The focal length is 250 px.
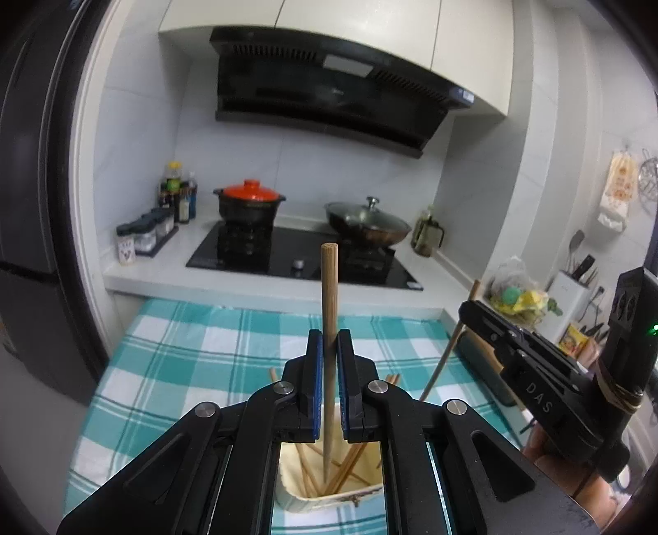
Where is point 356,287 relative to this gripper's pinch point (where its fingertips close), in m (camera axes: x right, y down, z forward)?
(0.084, 0.009, 0.595)

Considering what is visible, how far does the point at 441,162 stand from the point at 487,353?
93.3 centimetres

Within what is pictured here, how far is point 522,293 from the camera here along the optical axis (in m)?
0.663

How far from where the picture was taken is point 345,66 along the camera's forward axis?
2.021 feet

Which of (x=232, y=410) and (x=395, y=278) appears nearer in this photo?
(x=232, y=410)

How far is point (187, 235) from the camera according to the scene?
80.3 cm

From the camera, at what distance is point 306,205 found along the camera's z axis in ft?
3.574

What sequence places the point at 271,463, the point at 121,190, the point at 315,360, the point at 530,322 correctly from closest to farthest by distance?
1. the point at 271,463
2. the point at 315,360
3. the point at 121,190
4. the point at 530,322

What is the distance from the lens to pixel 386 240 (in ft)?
2.622

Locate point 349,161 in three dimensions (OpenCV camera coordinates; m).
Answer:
(0.096, -0.478, 1.021)

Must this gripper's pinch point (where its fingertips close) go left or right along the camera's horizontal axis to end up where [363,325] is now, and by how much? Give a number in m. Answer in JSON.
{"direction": "right", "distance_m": 0.097}

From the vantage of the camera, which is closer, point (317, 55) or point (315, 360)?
point (315, 360)

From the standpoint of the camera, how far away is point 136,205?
639 millimetres

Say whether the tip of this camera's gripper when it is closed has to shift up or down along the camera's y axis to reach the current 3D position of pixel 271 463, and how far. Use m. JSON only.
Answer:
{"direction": "down", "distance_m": 0.017}

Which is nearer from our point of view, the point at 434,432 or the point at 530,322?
the point at 434,432

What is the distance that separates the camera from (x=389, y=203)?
1.135 metres

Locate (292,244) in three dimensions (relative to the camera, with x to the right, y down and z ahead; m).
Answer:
(-0.123, -0.101, 0.902)

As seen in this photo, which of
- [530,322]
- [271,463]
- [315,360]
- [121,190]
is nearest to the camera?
[271,463]

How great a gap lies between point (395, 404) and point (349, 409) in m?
0.015

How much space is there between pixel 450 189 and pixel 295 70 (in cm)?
82.6

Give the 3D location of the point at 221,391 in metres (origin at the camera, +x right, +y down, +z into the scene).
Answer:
(-0.189, 0.213, 0.392)

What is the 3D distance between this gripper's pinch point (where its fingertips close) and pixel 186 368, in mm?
415

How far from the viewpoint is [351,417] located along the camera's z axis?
2.81 inches

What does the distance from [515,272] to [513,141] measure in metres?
0.480

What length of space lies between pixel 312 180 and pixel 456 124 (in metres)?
0.759

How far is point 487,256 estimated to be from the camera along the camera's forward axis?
2.619 ft

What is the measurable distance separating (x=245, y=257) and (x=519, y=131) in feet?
3.418
